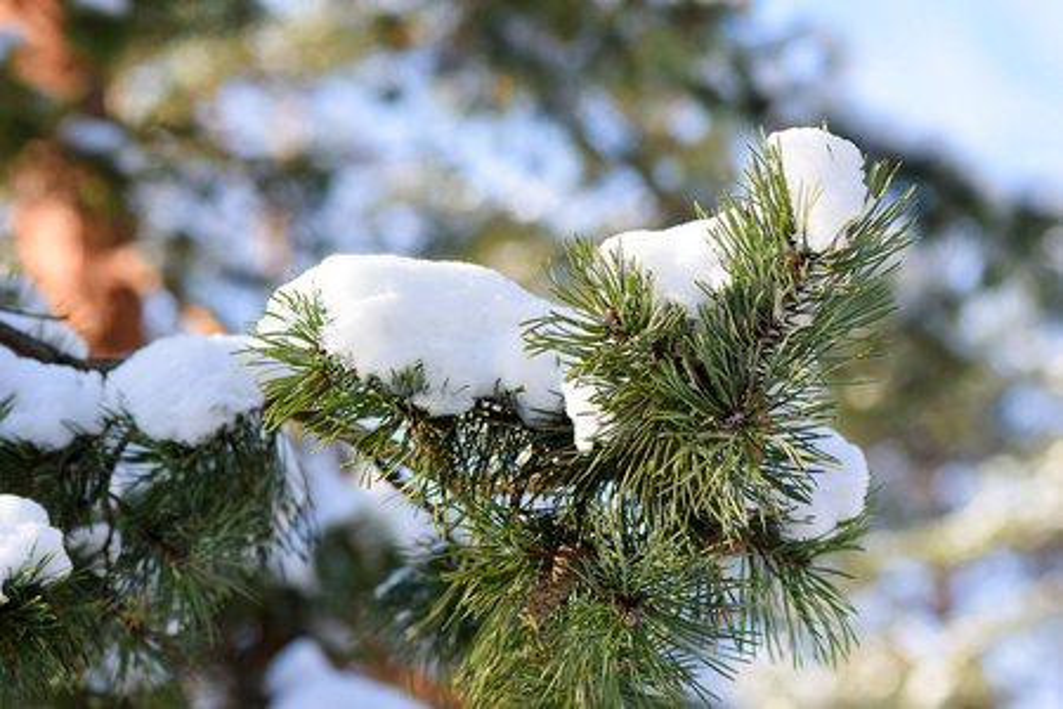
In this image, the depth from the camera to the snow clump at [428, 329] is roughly 71 cm.
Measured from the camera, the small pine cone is 72 cm away.
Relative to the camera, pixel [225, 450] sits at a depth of 88 cm.
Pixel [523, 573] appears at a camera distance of 72 cm.
